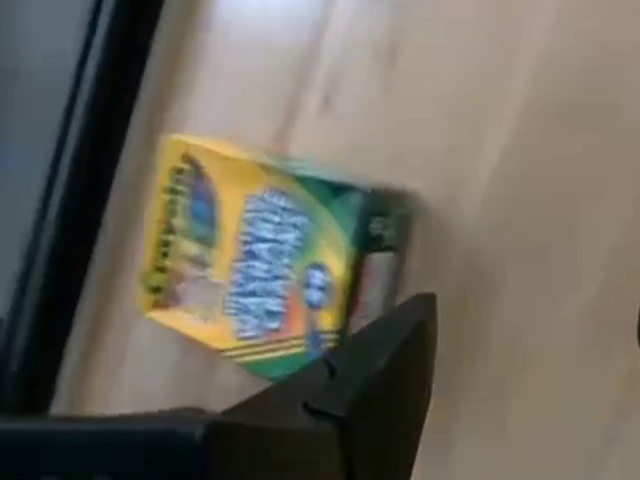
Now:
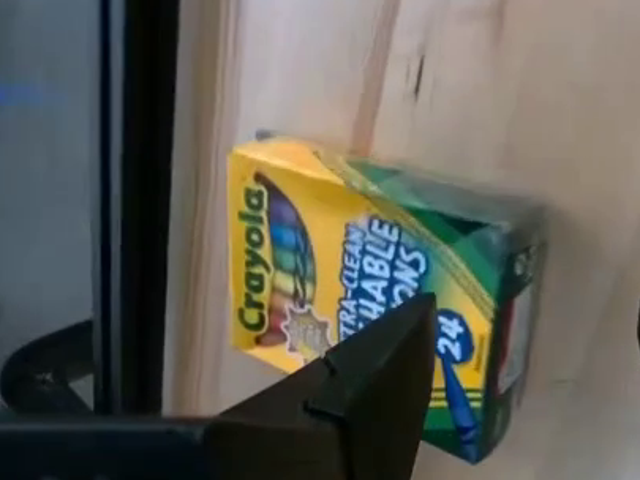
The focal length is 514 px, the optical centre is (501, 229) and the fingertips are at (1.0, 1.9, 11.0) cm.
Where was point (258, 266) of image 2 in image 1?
[170, 233]
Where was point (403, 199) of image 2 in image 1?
[295, 171]
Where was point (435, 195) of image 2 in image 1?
[322, 170]
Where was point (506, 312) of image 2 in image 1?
[364, 263]
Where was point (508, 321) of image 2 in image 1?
[365, 270]
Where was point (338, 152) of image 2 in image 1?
[260, 151]
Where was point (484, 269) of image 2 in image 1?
[349, 227]
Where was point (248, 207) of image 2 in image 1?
[172, 182]
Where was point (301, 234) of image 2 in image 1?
[211, 205]
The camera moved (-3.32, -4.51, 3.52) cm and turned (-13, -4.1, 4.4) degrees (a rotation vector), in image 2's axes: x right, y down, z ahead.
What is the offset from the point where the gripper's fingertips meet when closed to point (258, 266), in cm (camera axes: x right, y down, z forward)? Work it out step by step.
Same point in image 1: (170, 233)
Lens distortion: small
Without the rotation = (170, 233) rotated by (13, 4.1, -4.4) degrees = (211, 141)
Disparity in y = 141 - 266 = -125 px
Pixels from centre = 141 - 229 = -88 px
Depth = (focal length × move down - pixels from centre × move ahead) / disparity = (514 × (-4.51) - (-88) × 3.52) / (-125) = (-2318.14 - (-309.76)) / (-125) = -2008.38 / (-125) = 16.1 cm
Right of the camera = (x - centre x) × depth / focal length = (258 - 501) × 16.1 / 514 = -7.6 cm
Down from the camera = (y - centre y) × depth / focal length = (266 - 229) × 16.1 / 514 = 1.2 cm
From the fingertips = (right, down, depth) - fingertips = (-7.6, 1.2, 16.1) - (1.0, 1.9, 11.0) = (-8.6, -0.7, 5.1) cm
Between the fingers? no
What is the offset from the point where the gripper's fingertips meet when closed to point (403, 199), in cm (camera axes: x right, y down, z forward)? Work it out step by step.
Same point in image 1: (295, 171)
Lens distortion: small
Without the rotation = (295, 171) rotated by (13, 4.1, -4.4) degrees = (319, 66)
Disparity in y = 66 - 199 = -133 px
Pixels from centre = 66 - 229 = -163 px
Depth = (focal length × move down - pixels from centre × move ahead) / disparity = (514 × (-4.51) - (-163) × 3.52) / (-133) = (-2318.14 - (-573.76)) / (-133) = -1744.38 / (-133) = 13.1 cm
Right of the camera = (x - centre x) × depth / focal length = (403 - 501) × 13.1 / 514 = -2.5 cm
Down from the camera = (y - centre y) × depth / focal length = (199 - 229) × 13.1 / 514 = -0.8 cm
From the fingertips = (right, down, depth) - fingertips = (-2.5, -0.8, 13.1) - (1.0, 1.9, 11.0) = (-3.5, -2.7, 2.1) cm
Between the fingers? no
